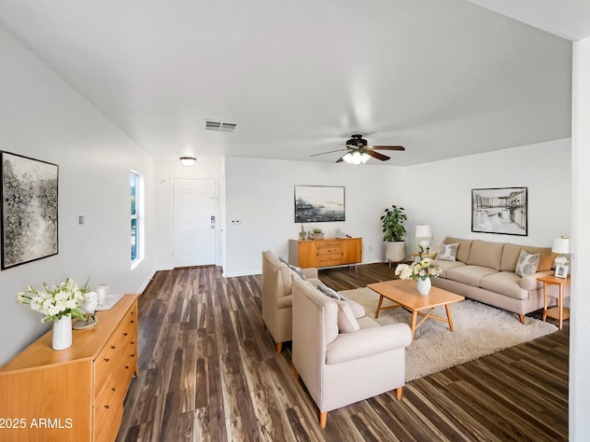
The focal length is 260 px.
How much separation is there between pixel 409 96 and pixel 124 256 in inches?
150

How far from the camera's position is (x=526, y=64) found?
1815mm

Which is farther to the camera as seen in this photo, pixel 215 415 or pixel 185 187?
pixel 185 187

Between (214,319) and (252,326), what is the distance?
0.57 meters

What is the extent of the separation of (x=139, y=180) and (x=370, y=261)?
17.5 ft

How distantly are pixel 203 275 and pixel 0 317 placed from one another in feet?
13.6

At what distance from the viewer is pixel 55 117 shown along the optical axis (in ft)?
6.26

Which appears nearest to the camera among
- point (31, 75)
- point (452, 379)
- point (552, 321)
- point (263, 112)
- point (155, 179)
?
point (31, 75)

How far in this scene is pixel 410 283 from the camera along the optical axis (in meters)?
3.49

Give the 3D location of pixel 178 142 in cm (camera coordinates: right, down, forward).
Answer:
(-179, -122, 403)

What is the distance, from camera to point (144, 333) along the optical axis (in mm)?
3023

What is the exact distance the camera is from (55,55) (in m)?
1.69

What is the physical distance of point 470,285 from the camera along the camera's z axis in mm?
3868

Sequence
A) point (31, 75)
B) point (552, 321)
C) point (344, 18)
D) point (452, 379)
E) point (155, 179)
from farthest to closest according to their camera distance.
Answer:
point (155, 179) > point (552, 321) > point (452, 379) > point (31, 75) > point (344, 18)

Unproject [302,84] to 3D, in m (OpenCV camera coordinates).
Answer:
(0.06, -1.12, 2.13)

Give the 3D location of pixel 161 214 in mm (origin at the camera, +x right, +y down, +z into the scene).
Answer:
(-2922, -156, 5717)

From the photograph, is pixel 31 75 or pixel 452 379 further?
pixel 452 379

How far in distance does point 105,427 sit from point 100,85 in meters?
2.40

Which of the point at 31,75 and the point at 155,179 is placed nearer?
the point at 31,75

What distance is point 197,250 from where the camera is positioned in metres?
6.09

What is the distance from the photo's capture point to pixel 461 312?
3.53 meters

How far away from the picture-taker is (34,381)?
1.27m

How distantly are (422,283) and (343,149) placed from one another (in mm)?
2576
